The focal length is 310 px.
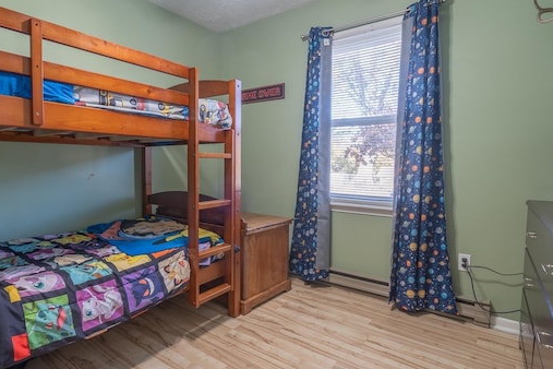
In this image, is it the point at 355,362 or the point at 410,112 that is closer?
the point at 355,362

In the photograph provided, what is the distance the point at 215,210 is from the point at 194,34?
77.8 inches

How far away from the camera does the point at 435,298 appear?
2.27m

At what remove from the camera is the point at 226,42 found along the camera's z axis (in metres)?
3.35

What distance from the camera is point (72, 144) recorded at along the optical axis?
87.5 inches

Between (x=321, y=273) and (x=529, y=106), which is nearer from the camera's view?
(x=529, y=106)

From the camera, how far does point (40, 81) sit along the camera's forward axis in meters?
1.12

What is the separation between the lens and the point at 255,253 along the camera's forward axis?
7.53ft

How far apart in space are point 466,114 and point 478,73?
265 mm

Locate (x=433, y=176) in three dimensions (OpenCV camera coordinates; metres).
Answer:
(1.10, -0.06, 2.28)

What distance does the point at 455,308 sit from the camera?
222 cm

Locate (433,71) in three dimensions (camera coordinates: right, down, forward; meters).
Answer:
(1.06, -0.77, 2.20)

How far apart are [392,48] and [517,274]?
1.81 metres

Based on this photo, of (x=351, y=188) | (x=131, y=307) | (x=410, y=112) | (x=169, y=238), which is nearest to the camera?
(x=131, y=307)

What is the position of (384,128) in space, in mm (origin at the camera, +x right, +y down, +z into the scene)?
(855, -453, 2553)

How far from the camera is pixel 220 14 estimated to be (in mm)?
2924

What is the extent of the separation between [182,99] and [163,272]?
99cm

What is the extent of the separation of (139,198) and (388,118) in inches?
88.8

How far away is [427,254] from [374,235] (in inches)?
16.2

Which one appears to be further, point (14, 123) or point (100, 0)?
point (100, 0)

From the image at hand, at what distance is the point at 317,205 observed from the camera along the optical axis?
2.75 metres

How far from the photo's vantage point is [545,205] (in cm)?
172

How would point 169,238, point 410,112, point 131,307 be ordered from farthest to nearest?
point 410,112 → point 169,238 → point 131,307
